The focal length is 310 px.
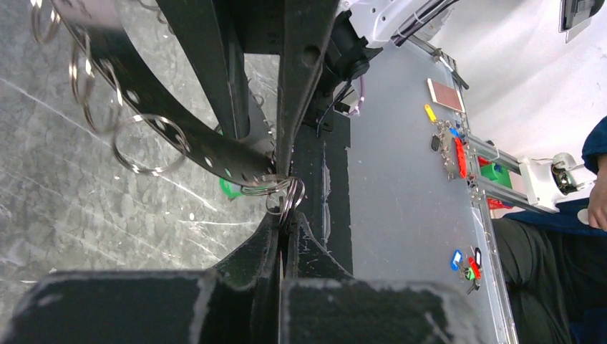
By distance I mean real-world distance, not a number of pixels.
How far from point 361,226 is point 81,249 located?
0.391 meters

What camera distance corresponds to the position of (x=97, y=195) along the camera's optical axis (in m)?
0.338

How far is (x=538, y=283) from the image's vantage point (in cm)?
89.6

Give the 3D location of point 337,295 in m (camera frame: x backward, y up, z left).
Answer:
(-0.032, -0.013, -0.004)

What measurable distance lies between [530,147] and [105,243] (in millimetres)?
2174

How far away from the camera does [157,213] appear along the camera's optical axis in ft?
1.198

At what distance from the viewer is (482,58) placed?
1220mm

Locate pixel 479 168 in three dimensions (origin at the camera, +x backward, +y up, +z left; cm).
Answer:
(-81.2, 1.6, -46.7)

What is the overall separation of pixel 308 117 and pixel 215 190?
0.212 m

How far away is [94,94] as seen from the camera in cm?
36.9

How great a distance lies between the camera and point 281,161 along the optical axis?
0.539 ft

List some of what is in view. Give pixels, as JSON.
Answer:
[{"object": "end split ring", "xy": [283, 196]}]

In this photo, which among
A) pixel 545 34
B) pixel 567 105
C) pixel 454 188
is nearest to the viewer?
pixel 454 188

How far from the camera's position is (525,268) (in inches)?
35.56

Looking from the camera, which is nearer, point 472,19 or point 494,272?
point 494,272

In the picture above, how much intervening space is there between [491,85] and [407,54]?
829 millimetres

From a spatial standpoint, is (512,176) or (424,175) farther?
(512,176)

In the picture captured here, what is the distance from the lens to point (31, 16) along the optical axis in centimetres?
35.1
